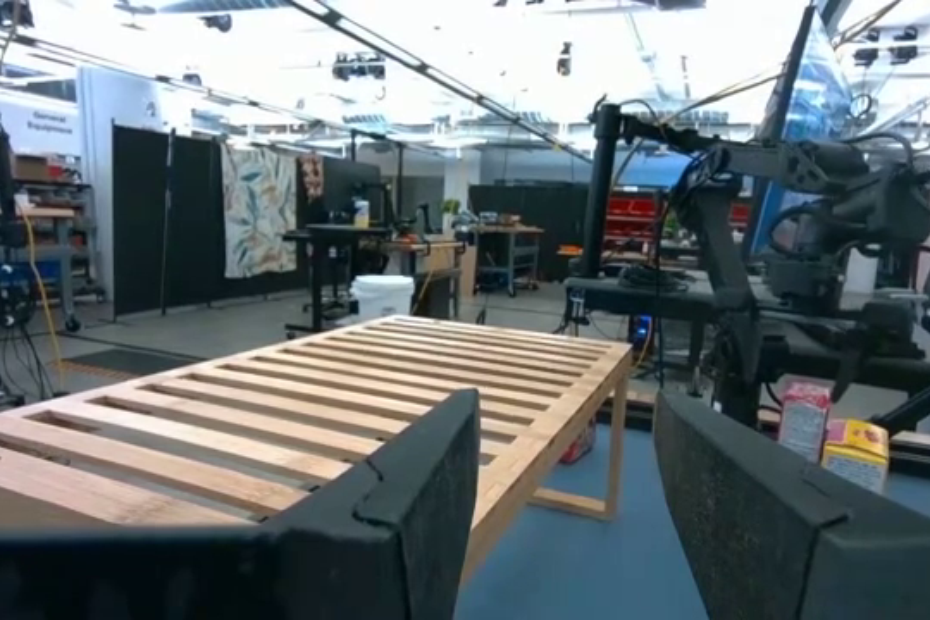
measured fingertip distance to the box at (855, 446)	389 mm.
